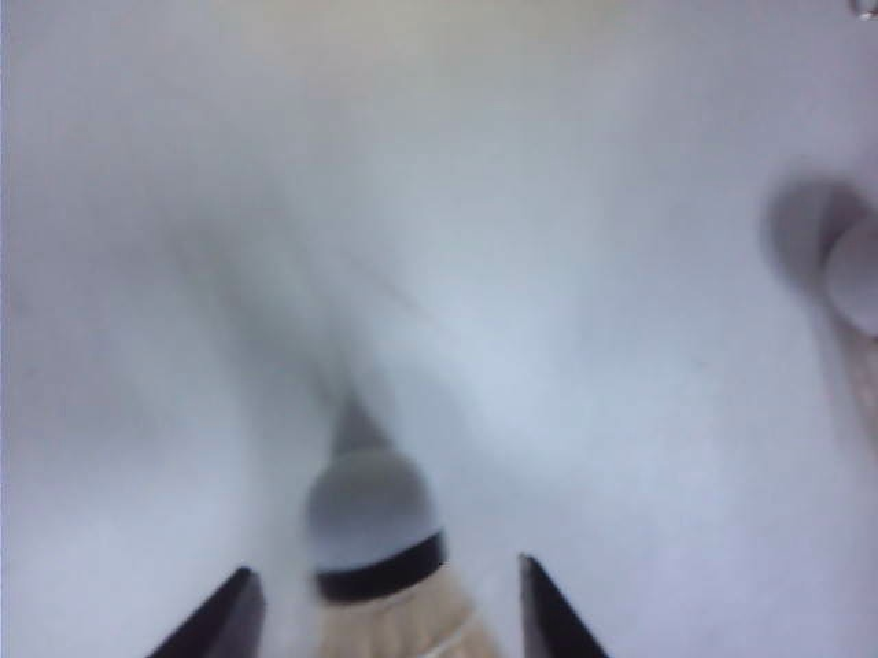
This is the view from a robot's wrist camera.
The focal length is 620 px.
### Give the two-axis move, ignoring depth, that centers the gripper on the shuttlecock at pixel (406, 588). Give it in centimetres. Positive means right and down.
+0.1, +2.0

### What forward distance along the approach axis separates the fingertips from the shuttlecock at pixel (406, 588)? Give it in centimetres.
1.4

